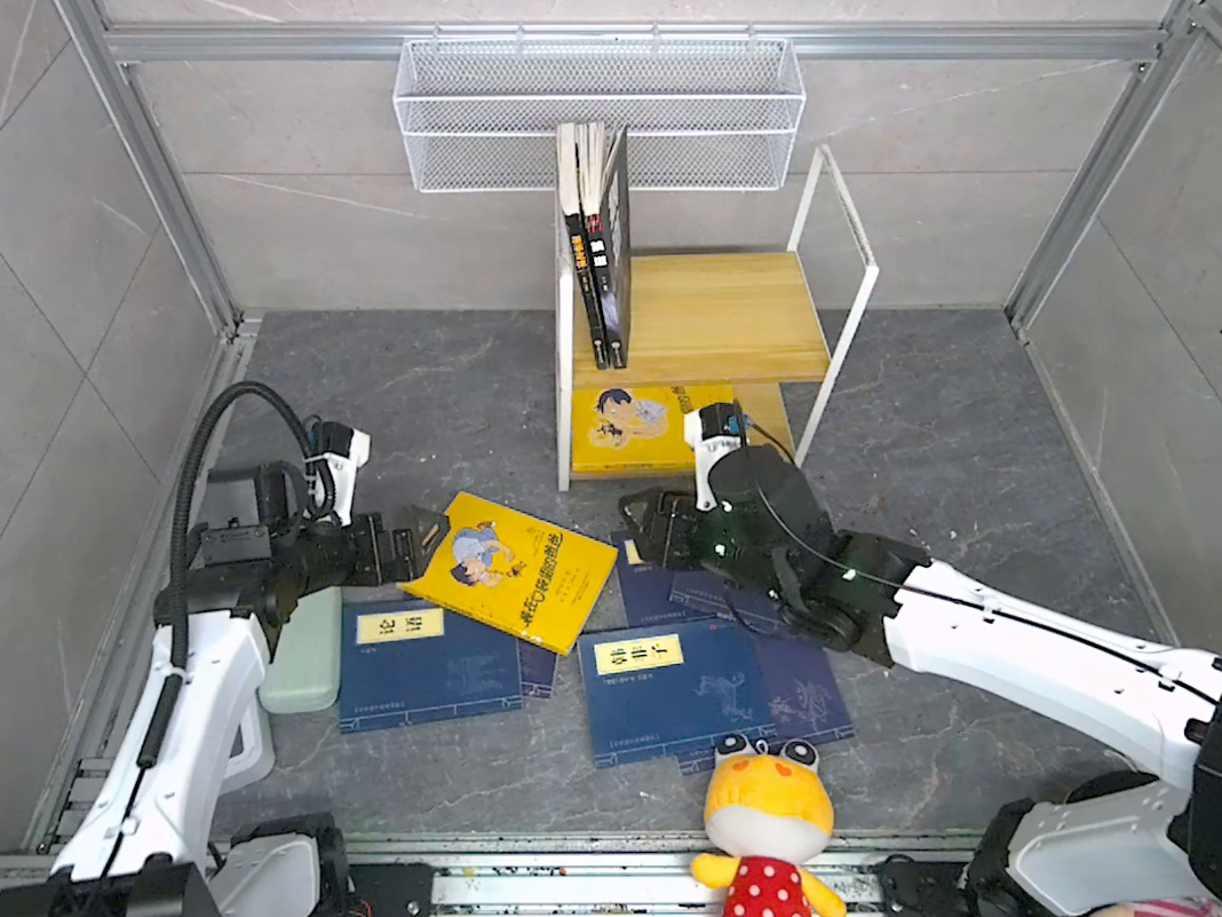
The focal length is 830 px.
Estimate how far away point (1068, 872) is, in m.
0.59
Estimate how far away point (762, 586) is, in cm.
64.3
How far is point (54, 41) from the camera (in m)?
0.89
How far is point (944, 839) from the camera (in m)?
0.81
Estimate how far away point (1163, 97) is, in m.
0.98
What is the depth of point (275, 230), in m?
1.15
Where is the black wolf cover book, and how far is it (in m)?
(621, 309), 0.839 m
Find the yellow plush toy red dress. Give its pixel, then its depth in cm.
(769, 805), 73.6 cm
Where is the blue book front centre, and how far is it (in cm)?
(668, 693), 86.7 cm
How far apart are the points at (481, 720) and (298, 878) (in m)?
0.26
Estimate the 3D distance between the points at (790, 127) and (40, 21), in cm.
79.1
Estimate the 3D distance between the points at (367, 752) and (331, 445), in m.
0.33
